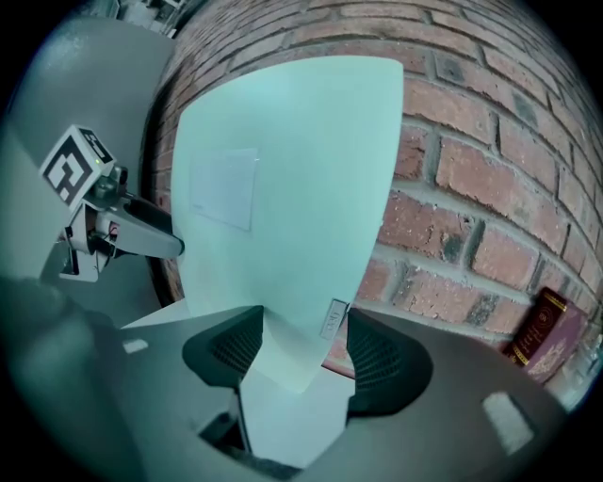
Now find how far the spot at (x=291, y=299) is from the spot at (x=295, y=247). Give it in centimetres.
3.6 cm
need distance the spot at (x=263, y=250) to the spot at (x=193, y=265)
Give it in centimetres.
9.5 cm
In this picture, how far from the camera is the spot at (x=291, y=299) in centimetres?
8.9 cm
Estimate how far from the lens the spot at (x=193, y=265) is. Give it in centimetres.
12.6 cm
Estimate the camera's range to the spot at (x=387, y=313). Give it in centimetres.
12.5 cm
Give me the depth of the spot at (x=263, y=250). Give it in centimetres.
9.4 cm
